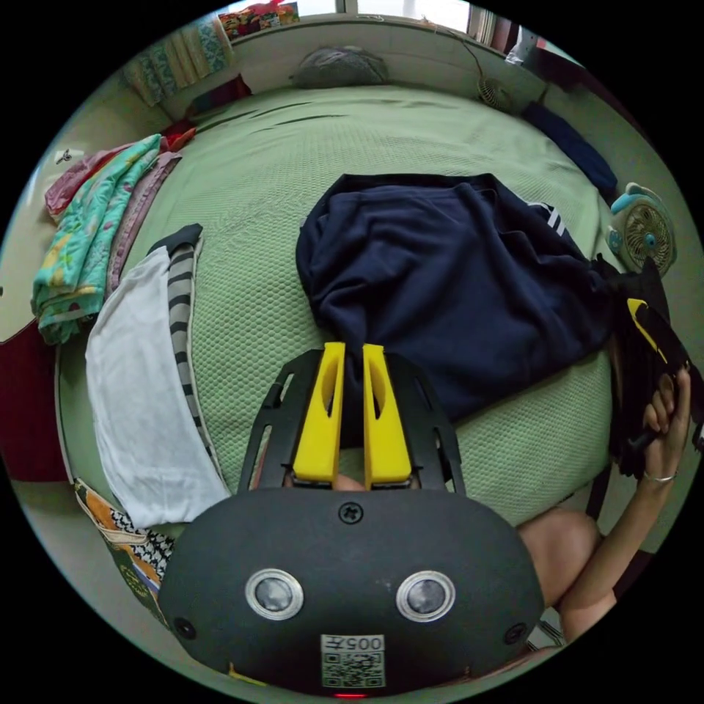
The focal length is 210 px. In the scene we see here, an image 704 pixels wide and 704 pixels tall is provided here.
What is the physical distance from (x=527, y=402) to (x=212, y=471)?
412 millimetres

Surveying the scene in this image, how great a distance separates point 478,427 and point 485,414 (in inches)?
0.71

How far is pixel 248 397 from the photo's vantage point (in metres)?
0.212

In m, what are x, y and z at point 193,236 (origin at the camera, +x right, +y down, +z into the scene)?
(-0.253, -0.190, 0.226)

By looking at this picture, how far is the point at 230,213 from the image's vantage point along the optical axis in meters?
0.256

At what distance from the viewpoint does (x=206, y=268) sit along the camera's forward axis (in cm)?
23.9

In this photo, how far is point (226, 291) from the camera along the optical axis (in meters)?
0.227

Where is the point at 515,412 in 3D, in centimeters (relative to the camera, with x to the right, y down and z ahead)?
(21.0, 7.1, 21.5)

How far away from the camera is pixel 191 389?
199mm

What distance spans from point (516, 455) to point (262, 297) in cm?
38.4

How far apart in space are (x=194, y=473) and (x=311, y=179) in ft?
1.549

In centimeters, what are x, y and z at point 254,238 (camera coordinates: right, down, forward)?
(-14.4, -16.9, 24.1)

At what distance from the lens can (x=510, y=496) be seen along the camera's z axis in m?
0.195

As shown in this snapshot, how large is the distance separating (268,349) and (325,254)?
0.401 feet

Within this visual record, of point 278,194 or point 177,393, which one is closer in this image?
point 177,393

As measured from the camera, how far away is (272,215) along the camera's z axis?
0.815 ft

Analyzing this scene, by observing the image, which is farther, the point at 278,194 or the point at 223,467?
the point at 278,194

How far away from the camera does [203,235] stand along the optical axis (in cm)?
25.5

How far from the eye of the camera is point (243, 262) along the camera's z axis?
234mm

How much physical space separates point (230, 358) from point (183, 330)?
0.081m

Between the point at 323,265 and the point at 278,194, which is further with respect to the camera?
the point at 278,194
